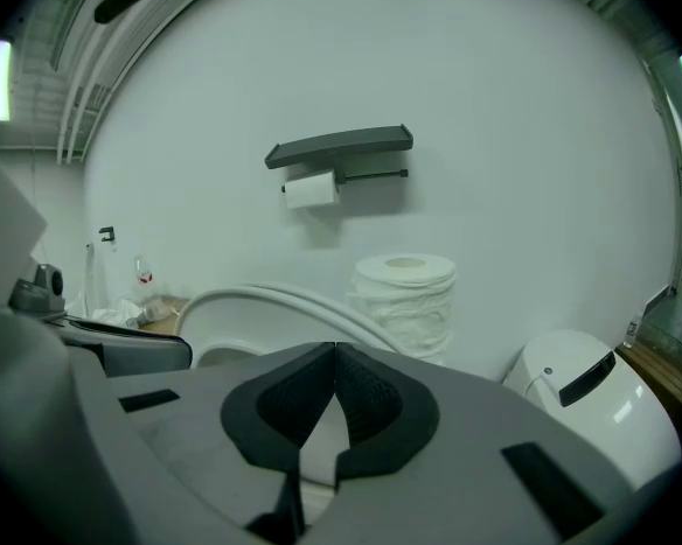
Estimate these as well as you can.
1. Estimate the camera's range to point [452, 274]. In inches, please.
The depth at point [452, 274] is 5.8 inches.
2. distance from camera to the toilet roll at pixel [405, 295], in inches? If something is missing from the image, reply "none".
The depth of the toilet roll at pixel [405, 295] is 5.6 inches.
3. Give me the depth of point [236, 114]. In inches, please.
From where the picture was taken, point [236, 114] is about 13.3 inches away.
